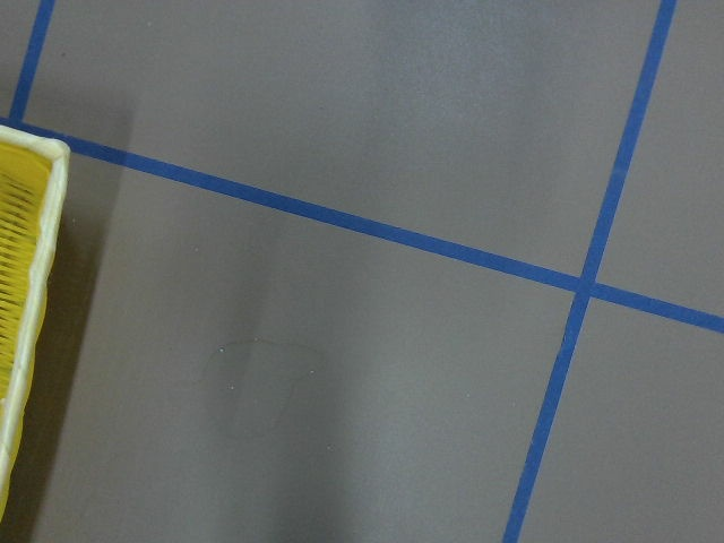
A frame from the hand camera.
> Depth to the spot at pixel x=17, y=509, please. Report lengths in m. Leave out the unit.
0.364
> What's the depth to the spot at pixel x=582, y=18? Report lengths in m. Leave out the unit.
0.344
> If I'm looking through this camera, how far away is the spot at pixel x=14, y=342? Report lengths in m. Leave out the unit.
0.348
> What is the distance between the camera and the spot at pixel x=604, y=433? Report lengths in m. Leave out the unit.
0.353
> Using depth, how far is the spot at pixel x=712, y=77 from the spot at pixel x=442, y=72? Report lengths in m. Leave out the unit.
0.178
